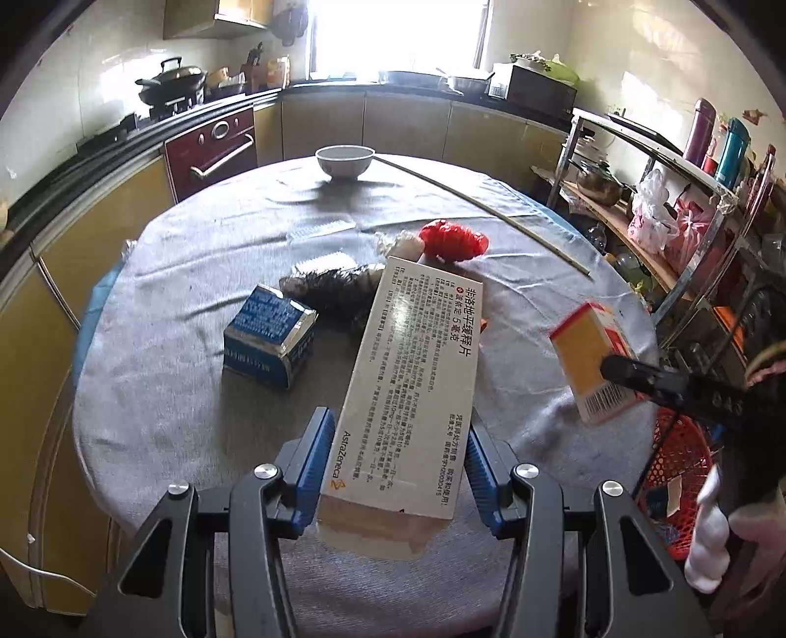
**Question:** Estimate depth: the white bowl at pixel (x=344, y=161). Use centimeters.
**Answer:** It's roughly 47.8 cm from the lens.

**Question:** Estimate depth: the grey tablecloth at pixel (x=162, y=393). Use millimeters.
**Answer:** Somewhere near 220 mm.

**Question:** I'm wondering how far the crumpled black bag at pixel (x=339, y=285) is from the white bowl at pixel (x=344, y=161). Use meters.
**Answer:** Roughly 0.346 m in a straight line.

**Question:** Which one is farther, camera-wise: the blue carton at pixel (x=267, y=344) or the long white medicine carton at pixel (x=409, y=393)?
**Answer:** Looks like the blue carton.

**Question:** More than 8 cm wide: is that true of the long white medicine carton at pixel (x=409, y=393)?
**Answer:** no

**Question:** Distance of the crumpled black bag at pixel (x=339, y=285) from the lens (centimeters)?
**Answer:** About 27.0 cm from the camera.

